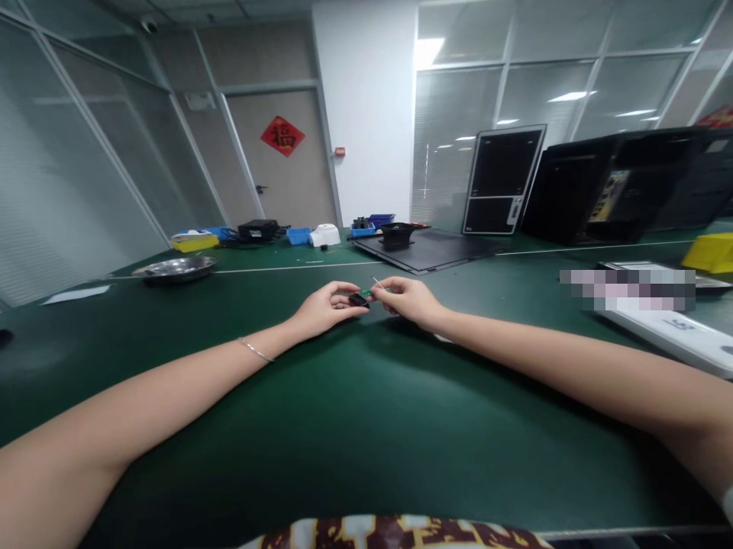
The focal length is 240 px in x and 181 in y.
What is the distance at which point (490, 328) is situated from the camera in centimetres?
26.8

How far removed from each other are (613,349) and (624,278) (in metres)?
0.360

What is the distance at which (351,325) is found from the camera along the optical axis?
372 millimetres

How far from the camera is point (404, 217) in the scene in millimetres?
2840

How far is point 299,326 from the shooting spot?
309mm

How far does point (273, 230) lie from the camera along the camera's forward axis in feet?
3.566

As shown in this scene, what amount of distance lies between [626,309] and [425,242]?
1.817 feet

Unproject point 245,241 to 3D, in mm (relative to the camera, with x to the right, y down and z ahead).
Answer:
(-523, -186, 1028)

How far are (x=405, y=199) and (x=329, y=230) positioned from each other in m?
2.115

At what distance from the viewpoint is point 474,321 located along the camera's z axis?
28.0 cm

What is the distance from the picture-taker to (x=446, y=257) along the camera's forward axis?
690 mm

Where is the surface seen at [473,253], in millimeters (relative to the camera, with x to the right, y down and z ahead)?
(310, -79, 707)

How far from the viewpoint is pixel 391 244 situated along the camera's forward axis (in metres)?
0.766

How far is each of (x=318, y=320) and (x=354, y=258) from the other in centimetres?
43.3

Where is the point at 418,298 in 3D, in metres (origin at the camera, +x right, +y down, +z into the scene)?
(0.071, 0.045, 0.329)

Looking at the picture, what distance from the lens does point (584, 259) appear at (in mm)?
622

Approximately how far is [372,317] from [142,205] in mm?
2561

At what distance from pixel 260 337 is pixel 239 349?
0.030 metres
